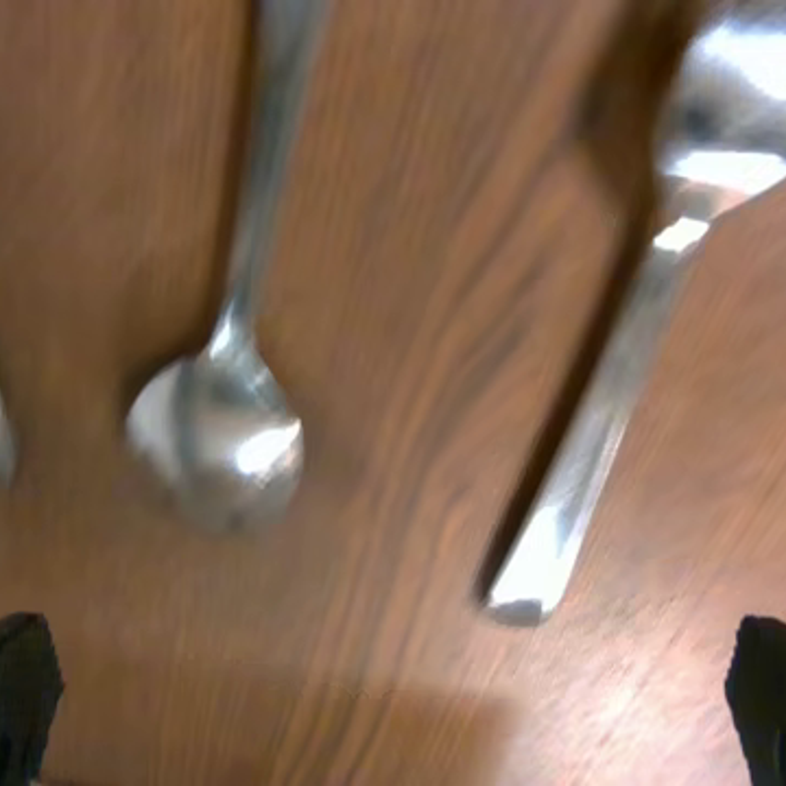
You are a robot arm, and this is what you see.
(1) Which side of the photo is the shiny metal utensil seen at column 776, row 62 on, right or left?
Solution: right
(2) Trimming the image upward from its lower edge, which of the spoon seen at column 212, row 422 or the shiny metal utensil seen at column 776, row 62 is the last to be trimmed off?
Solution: the shiny metal utensil
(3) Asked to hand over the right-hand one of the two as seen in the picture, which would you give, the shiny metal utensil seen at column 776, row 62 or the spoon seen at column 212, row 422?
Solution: the shiny metal utensil
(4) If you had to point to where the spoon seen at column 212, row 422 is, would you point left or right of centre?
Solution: left
